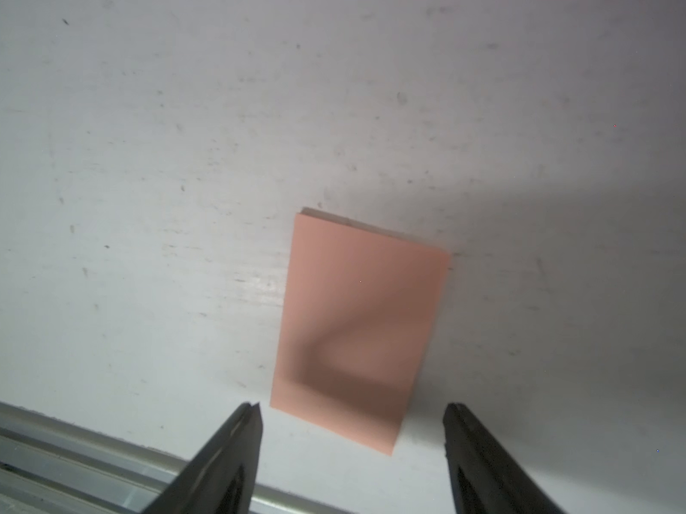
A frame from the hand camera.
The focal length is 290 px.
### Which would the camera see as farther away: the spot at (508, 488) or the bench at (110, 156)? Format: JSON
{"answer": "bench at (110, 156)"}

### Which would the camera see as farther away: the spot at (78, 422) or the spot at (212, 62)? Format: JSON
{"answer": "spot at (78, 422)"}

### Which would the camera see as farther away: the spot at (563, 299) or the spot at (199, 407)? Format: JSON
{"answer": "spot at (199, 407)"}

